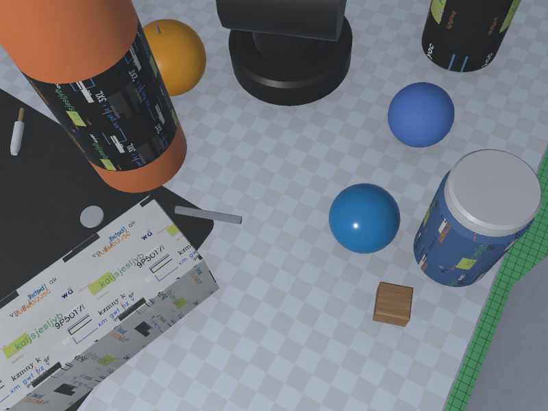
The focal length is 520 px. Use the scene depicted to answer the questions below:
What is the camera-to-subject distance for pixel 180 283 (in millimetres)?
370

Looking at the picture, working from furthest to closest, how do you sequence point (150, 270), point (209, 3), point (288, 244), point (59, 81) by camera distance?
point (209, 3)
point (288, 244)
point (150, 270)
point (59, 81)

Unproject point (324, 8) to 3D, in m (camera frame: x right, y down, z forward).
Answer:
(0.039, -0.153, 0.405)

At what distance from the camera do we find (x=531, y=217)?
12.41 inches

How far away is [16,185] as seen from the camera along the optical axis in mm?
486

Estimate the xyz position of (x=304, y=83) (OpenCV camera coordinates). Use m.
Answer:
(0.028, -0.112, 0.476)

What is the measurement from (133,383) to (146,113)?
0.21 meters

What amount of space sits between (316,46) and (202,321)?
0.871 feet

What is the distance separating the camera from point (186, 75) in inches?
18.86

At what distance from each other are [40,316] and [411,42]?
1.390 feet

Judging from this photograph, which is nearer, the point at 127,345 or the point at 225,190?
the point at 127,345

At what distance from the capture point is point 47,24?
29.2 centimetres

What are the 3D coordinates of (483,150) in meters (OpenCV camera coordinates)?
(0.135, -0.036, 0.336)

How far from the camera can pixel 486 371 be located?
105.8 cm

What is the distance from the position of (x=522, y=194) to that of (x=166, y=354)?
11.16 inches

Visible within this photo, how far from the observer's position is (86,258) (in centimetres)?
37.2

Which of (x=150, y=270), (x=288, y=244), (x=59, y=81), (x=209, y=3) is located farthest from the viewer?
(x=209, y=3)

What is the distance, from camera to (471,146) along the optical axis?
474mm

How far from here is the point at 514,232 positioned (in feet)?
1.06

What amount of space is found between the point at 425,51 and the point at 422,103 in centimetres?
11.1

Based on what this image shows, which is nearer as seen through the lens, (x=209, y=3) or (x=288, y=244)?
(x=288, y=244)

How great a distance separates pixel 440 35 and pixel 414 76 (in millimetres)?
46

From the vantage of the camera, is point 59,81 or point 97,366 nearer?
point 59,81
